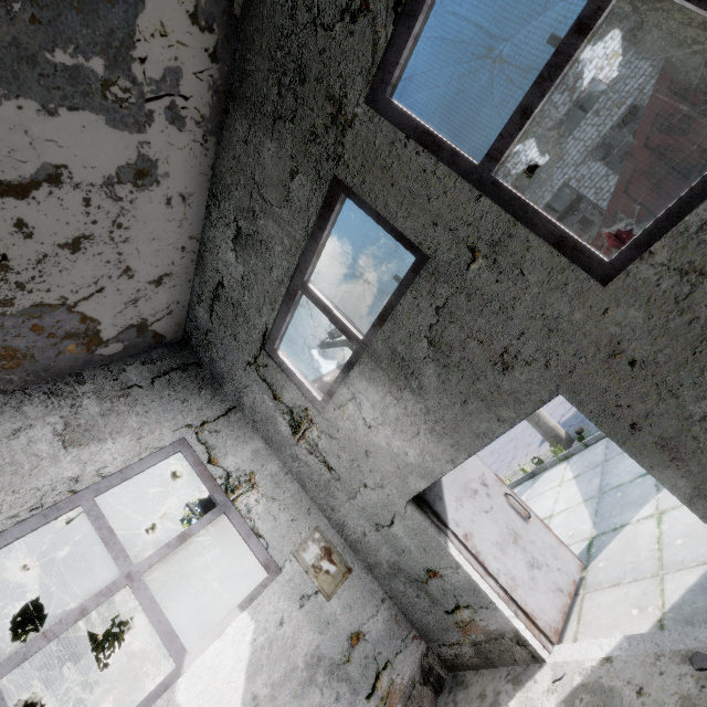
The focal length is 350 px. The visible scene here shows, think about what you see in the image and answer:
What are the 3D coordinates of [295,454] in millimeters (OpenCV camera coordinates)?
(-925, 1612, 5637)

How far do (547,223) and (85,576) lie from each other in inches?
454

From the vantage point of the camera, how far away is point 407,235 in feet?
10.7

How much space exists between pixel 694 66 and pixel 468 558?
9628mm

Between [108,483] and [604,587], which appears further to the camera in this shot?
[108,483]

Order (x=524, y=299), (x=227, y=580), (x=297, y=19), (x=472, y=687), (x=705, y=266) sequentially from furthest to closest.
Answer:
(x=227, y=580) → (x=472, y=687) → (x=297, y=19) → (x=524, y=299) → (x=705, y=266)

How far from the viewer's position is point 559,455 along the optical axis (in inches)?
320

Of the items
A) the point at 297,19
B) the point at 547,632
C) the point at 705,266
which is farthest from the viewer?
the point at 547,632

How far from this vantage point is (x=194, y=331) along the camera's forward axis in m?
6.34

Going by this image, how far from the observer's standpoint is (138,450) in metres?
5.16

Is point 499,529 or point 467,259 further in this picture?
point 499,529

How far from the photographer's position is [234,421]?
20.1 ft

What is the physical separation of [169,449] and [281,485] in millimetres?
1804

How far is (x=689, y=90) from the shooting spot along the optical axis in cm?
689

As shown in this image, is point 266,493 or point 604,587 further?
point 266,493

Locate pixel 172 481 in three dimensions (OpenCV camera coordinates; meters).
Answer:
(-5.53, 3.91, 10.83)

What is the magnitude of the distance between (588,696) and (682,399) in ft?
9.70

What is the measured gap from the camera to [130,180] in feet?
13.2

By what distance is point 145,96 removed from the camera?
11.6 feet

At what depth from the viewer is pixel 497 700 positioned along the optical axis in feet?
13.1

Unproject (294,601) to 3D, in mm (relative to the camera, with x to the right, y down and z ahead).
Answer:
(-800, 3357, 4785)

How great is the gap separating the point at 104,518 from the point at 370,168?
5218 millimetres

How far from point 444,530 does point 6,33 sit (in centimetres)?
615
